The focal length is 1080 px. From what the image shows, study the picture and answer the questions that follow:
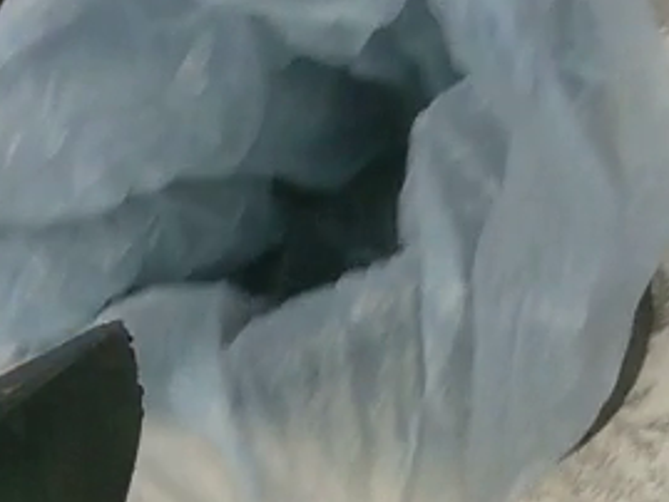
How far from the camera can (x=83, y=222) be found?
1.094 ft

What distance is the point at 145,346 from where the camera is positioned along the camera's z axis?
0.317 meters

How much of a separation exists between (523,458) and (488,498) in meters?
0.016

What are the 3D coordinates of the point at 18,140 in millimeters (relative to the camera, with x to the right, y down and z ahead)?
(-88, -31, 312)

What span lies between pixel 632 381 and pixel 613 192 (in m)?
0.296

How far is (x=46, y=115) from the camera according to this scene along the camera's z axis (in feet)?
1.032

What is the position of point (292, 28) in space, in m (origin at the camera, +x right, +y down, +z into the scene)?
(-0.012, -0.065, 0.316)

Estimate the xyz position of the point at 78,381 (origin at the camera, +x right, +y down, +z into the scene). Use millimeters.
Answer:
(-29, 15, 129)

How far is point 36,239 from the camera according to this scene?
329 mm

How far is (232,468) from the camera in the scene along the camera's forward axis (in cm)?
29.6

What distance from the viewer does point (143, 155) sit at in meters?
0.333

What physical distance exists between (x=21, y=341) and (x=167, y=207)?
6.0cm

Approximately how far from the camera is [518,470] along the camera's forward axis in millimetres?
302

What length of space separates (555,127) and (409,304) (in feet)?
0.232

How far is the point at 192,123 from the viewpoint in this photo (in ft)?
1.111

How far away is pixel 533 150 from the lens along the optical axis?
248 millimetres
